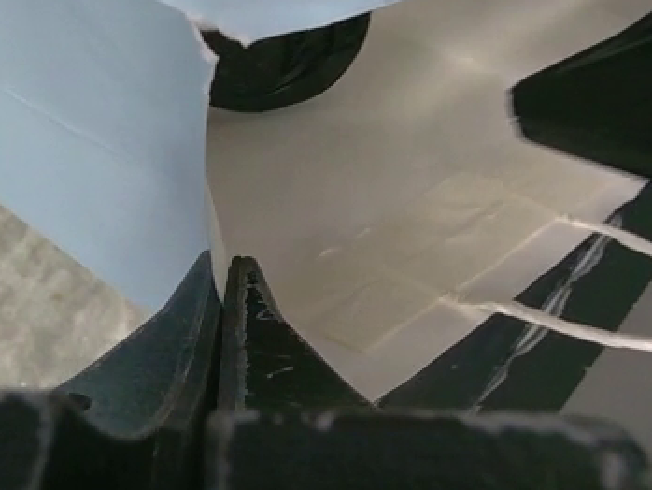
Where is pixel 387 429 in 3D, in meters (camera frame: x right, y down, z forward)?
(0.003, 0.008, 0.035)

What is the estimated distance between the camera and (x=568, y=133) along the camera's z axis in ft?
0.58

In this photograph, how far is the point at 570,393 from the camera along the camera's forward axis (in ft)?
1.69

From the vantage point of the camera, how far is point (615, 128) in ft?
0.56

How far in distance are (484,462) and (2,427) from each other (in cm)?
2.2

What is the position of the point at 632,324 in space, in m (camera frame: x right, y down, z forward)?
(0.210, 0.054, 0.529)

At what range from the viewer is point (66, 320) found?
396 mm

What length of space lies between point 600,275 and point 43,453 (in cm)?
52.2

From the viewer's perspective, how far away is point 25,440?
33 millimetres

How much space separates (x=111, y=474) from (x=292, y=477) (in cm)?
1.8

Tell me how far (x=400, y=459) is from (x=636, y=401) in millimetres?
550

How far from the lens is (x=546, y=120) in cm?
18.1

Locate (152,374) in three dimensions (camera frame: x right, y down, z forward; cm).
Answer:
(-2.0, 1.5, 8.5)

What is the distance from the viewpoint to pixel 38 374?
15.44 inches

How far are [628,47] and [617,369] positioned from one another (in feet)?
1.29

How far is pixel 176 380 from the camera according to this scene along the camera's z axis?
83mm

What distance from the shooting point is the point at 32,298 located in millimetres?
388

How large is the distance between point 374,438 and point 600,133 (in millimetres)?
154
